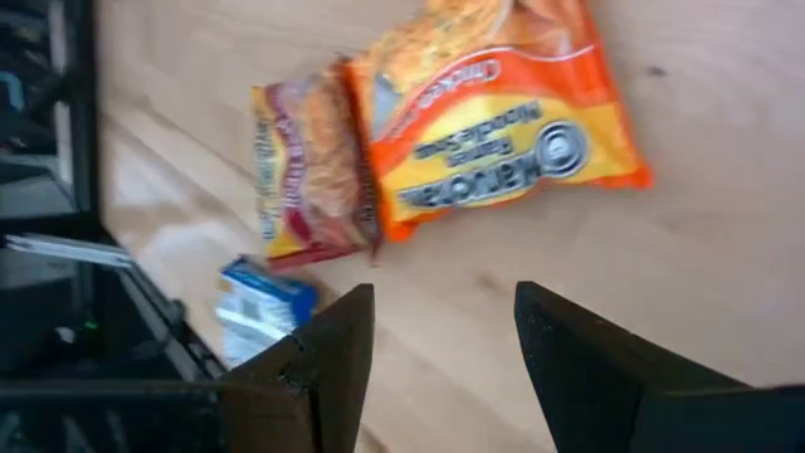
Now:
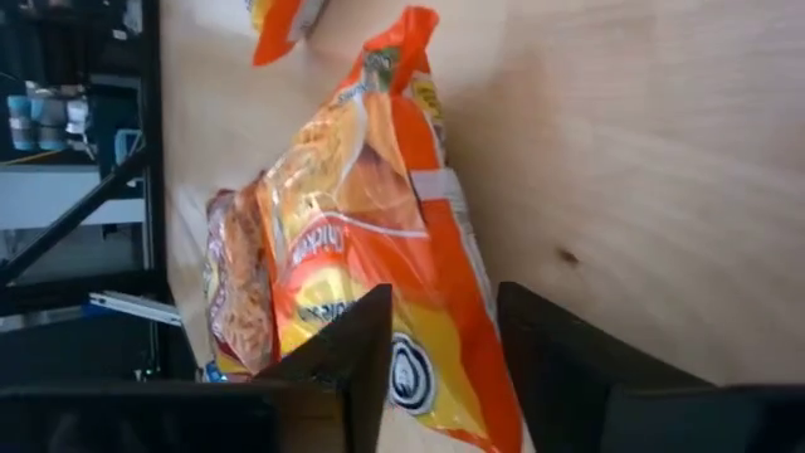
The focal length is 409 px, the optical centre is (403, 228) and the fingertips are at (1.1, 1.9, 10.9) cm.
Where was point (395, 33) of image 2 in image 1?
out of view
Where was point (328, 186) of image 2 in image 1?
[481, 30]
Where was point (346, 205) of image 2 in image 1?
[504, 40]
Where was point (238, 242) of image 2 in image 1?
[327, 112]
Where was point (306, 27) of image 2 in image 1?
out of view
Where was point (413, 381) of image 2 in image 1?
[568, 152]
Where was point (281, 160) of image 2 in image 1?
[391, 31]
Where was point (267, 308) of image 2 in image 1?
[355, 171]
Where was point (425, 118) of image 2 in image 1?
out of view
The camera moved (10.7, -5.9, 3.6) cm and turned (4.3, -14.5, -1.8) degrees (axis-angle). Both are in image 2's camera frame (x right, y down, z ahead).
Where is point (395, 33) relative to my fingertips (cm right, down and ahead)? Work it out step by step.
In image 1: out of view, so can't triangulate
Estimated depth ≈ 10.9 cm
Right of the camera = (x - centre x) × depth / focal length = (395 - 403) × 10.9 / 409 = -0.2 cm
Down from the camera = (y - centre y) × depth / focal length = (33 - 228) × 10.9 / 409 = -5.2 cm
Offset = (right, down, depth) - fingertips = (-0.2, -5.2, 10.9) - (1.1, 1.9, 10.9) = (-1.3, -7.1, 0.0) cm
Between the fingers? no
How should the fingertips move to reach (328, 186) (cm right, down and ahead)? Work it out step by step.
In image 1: (481, 30)
Lens distortion: small
Without the rotation = (481, 30) rotated by (-4.3, 14.5, 1.8) degrees = (598, 56)
Parallax in x = 598 - 328 = 270 px
Pixels from centre = 598 - 403 = 195 px
Depth = (focal length × move right - pixels from centre × move ahead) / parallax = (409 × 10.7 - 195 × 3.6) / 270 = (4376.3 - 702) / 270 = 3674.3 / 270 = 13.6 cm
Right of the camera = (x - centre x) × depth / focal length = (328 - 403) × 13.6 / 409 = -2.5 cm
Down from the camera = (y - centre y) × depth / focal length = (186 - 228) × 13.6 / 409 = -1.4 cm
Offset = (right, down, depth) - fingertips = (-2.5, -1.4, 13.6) - (1.1, 1.9, 10.9) = (-3.6, -3.3, 2.7) cm
Between the fingers? no
